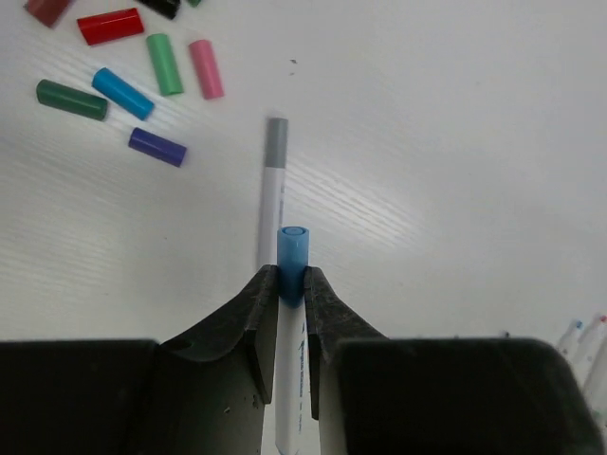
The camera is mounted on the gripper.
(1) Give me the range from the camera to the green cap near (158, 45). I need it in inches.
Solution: About 7.7 in from the camera.
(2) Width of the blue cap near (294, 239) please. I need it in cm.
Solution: Maybe 1.1 cm.
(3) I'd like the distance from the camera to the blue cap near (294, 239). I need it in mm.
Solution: About 140 mm.
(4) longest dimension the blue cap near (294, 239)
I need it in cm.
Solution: 3.1 cm end to end.
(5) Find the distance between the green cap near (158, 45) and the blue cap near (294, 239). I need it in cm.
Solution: About 13.8 cm, straight-line.
